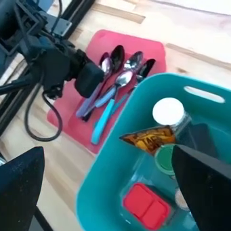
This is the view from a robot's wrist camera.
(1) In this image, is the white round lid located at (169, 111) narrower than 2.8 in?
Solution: Yep.
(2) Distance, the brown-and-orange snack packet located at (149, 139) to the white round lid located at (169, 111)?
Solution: About 2.3 in.
